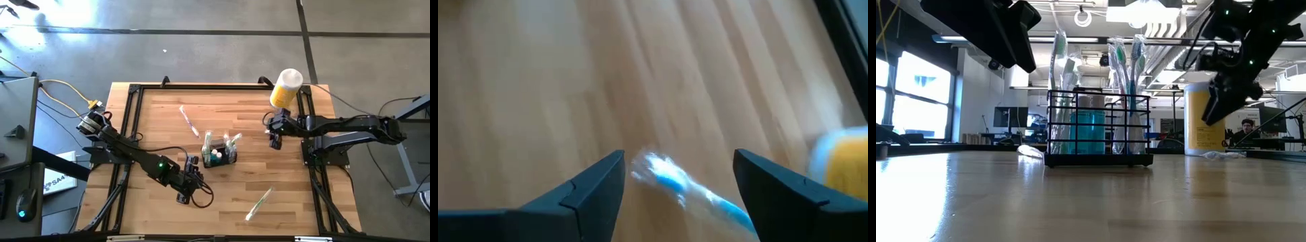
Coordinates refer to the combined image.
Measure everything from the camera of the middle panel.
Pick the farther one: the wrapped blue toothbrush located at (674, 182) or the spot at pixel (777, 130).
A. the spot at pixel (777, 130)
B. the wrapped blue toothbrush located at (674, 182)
A.

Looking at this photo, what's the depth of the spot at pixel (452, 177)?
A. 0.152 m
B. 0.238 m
A.

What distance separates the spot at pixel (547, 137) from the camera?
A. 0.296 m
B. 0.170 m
B.

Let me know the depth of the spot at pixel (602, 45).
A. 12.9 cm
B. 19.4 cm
B.

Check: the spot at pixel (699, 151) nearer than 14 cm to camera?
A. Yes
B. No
B.

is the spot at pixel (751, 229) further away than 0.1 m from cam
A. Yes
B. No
A.

